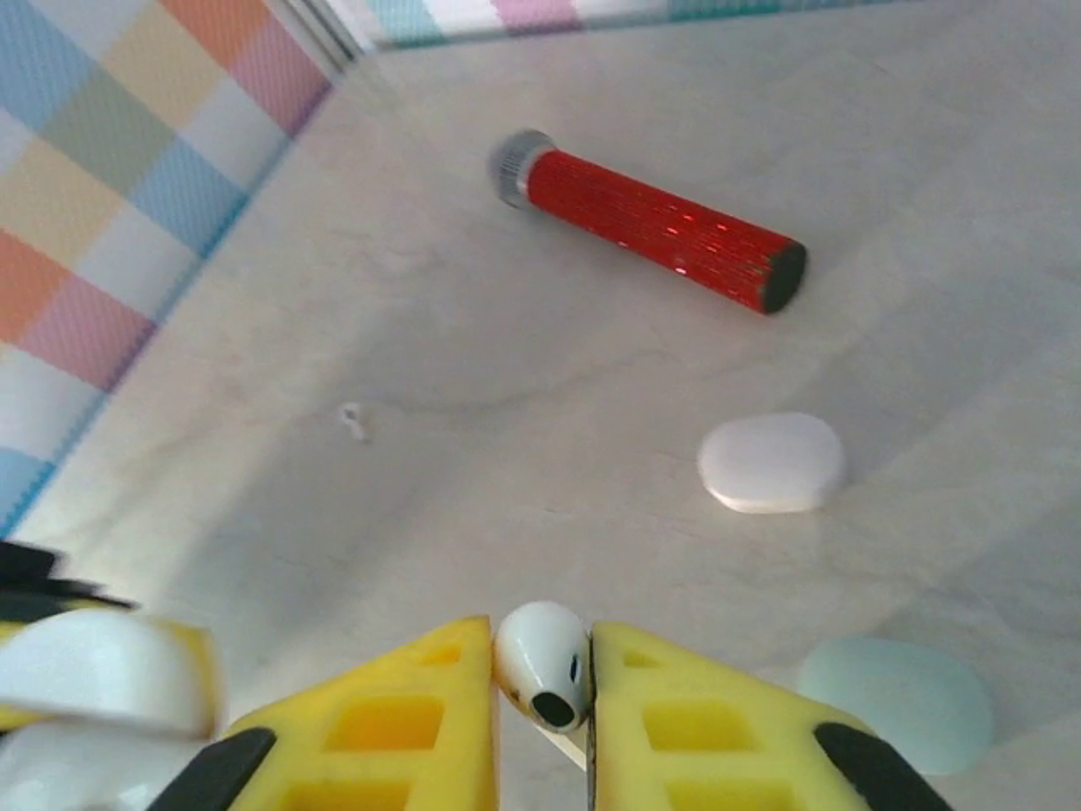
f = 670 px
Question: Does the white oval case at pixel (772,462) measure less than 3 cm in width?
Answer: no

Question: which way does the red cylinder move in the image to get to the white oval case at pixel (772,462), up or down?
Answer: down

